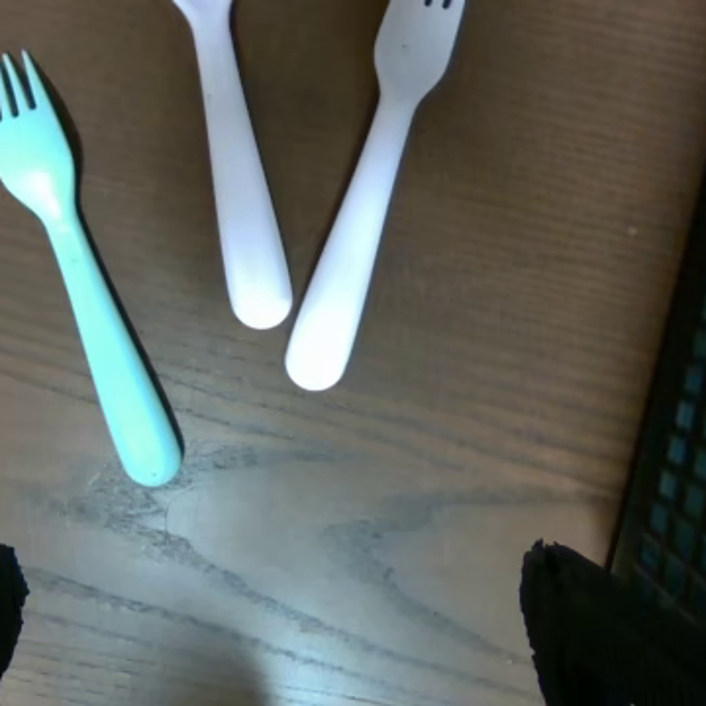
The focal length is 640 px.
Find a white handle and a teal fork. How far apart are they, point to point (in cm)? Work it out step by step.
White handle: at (320, 350), depth ≈ 22.9 cm
Teal fork: at (32, 153), depth ≈ 21.3 cm
Difference across the image ≈ 11.8 cm
Depth difference = 22.9 − 21.3 = 1.6 cm
Straight-line distance = √(difference across the image² + depth difference²) = √(11.8² + 1.6²) = 11.9 cm
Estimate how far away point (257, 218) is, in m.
0.220
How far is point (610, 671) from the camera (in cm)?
7.3
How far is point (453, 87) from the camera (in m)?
0.222
